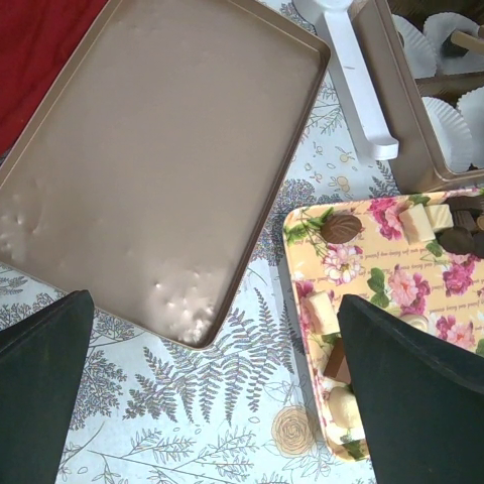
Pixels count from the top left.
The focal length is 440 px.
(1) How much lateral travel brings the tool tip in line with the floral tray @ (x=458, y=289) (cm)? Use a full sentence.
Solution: The lateral offset of the floral tray @ (x=458, y=289) from the gripper fingertips is 22.8 centimetres right.
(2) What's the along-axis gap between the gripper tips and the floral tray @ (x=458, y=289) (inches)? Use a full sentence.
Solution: Counting only the direction the gripper points, the floral tray @ (x=458, y=289) is ahead of the jaw tips by 6.1 inches.
